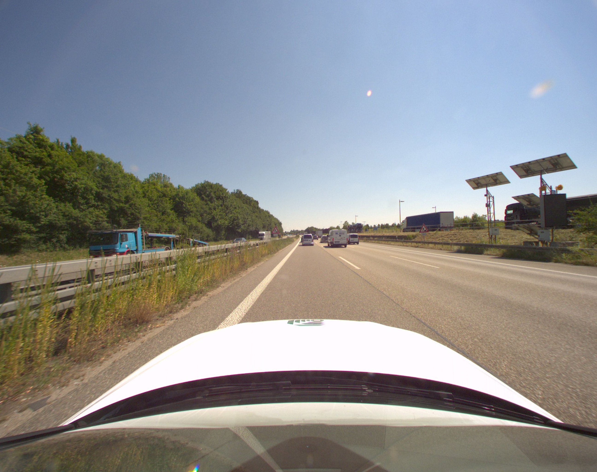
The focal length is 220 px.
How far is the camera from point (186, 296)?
563 cm

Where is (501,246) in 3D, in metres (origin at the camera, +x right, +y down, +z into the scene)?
(13.85, 0.82, 15.57)

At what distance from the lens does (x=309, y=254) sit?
18.1 metres

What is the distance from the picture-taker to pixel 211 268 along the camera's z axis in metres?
7.64

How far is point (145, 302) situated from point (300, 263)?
28.0 ft

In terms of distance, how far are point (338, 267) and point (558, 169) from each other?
1646 cm

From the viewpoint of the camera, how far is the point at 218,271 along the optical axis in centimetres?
809

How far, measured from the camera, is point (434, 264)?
37.1ft

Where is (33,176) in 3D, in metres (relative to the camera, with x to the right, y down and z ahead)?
(-28.10, -6.00, 23.32)

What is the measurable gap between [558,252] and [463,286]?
10.4 metres

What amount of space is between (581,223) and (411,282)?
16.7 m

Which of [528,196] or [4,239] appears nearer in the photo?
[528,196]

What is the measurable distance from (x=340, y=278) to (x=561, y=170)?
17.5 m

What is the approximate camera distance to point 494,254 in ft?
51.0

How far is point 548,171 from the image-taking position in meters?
14.9

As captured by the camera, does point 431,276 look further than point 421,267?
No

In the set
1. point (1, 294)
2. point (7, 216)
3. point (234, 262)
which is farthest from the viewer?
point (7, 216)

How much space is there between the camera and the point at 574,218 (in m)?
15.0

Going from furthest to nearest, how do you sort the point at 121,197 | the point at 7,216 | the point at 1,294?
the point at 121,197
the point at 7,216
the point at 1,294

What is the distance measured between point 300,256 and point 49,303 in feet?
46.6

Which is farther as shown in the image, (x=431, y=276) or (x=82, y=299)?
(x=431, y=276)

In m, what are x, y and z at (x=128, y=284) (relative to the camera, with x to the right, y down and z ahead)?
(-3.46, 0.98, 4.43)

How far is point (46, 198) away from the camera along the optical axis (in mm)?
23064
